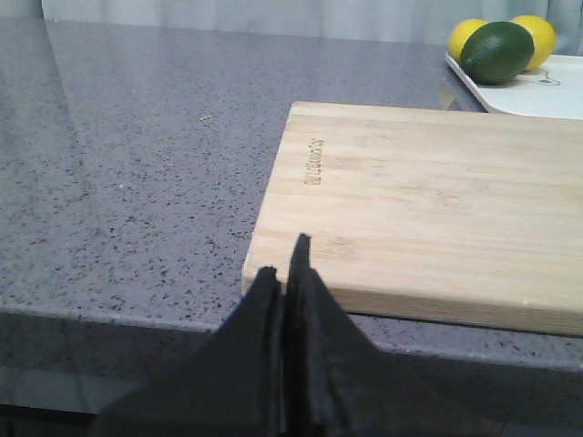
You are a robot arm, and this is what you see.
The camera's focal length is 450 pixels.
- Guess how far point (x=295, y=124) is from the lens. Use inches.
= 13.8
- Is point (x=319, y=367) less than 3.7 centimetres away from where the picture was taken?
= no
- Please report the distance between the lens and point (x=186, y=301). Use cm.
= 20.0
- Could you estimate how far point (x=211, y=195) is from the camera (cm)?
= 28.2
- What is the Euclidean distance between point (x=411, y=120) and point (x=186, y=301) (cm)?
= 24.5
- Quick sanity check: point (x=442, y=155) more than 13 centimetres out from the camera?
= yes
